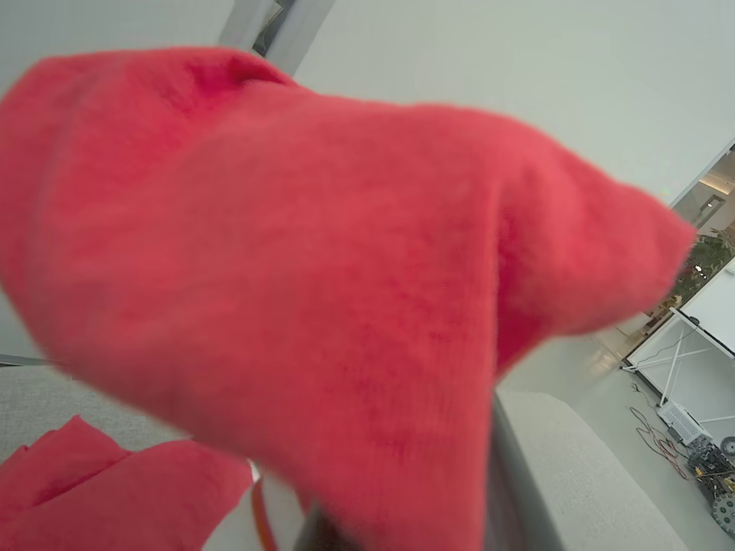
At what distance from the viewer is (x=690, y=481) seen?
206.0 centimetres

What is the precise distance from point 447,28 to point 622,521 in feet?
2.61

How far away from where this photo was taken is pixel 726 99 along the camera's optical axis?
71.7 centimetres

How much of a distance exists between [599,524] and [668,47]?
0.81 meters

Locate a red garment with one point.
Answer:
[308, 268]

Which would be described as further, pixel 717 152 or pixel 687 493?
pixel 687 493

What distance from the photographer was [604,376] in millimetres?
2869

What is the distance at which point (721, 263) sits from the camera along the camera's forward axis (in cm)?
293.6

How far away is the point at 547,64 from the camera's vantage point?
558 mm

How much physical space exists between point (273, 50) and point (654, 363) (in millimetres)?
3898

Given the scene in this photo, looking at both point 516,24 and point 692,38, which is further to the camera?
point 692,38

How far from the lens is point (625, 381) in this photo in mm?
3082

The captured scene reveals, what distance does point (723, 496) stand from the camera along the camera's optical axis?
1778 millimetres

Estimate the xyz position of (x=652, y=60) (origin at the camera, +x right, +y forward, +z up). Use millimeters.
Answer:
(511, 601, 389)

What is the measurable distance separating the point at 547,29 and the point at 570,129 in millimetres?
196

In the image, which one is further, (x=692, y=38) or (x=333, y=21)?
(x=692, y=38)

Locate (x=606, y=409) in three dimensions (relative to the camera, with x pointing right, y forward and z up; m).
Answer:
(1.594, 2.316, -0.903)

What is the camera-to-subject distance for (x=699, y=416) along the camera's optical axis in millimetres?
2555
